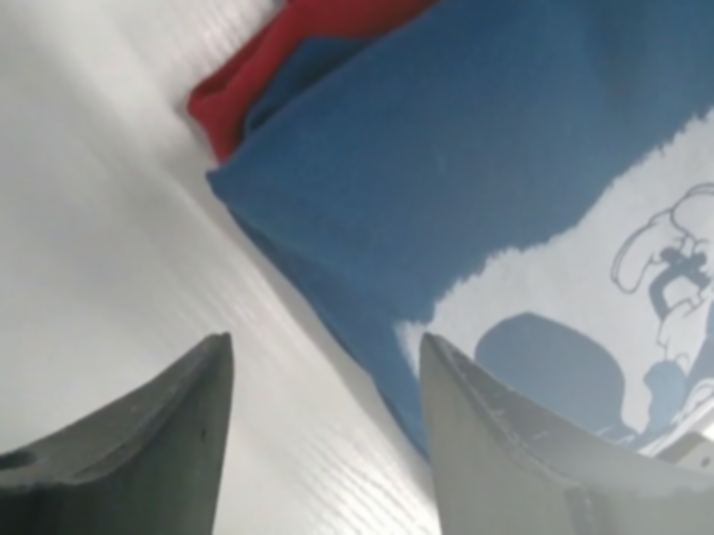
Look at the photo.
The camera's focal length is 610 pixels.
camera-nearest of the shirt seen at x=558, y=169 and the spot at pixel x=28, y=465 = spot at pixel x=28, y=465
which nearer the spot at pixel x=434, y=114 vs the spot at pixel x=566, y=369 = spot at pixel x=434, y=114
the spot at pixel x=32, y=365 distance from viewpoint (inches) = 8.4
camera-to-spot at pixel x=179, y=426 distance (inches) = 3.7
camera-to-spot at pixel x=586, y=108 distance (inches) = 7.7
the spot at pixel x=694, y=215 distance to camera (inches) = 8.4
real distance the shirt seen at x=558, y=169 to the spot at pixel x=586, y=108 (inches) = 0.8
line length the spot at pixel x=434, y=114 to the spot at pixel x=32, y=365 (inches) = 6.4
